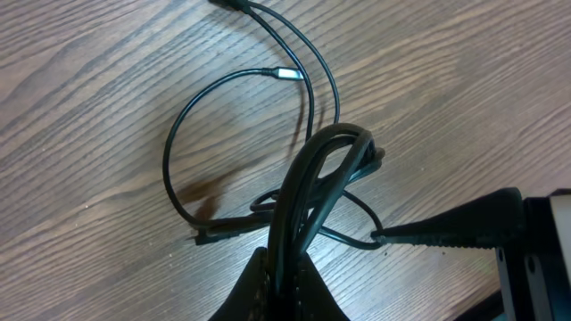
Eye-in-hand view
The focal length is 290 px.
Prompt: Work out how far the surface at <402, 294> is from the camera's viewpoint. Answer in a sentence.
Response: Seen from the camera, the surface at <402, 294> lies at a depth of 14.2 inches.

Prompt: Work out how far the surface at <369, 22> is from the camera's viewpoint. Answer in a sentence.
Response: Seen from the camera, the surface at <369, 22> lies at a depth of 11.2 inches.

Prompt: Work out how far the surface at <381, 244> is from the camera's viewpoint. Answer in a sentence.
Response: Seen from the camera, the surface at <381, 244> lies at a depth of 13.3 inches.

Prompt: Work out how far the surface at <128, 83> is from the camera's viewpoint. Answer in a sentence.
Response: Seen from the camera, the surface at <128, 83> lies at a depth of 9.7 inches.

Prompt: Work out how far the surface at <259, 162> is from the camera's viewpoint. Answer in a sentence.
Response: Seen from the camera, the surface at <259, 162> lies at a depth of 11.3 inches.

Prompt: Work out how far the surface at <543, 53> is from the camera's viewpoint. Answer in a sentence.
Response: Seen from the camera, the surface at <543, 53> lies at a depth of 13.3 inches.

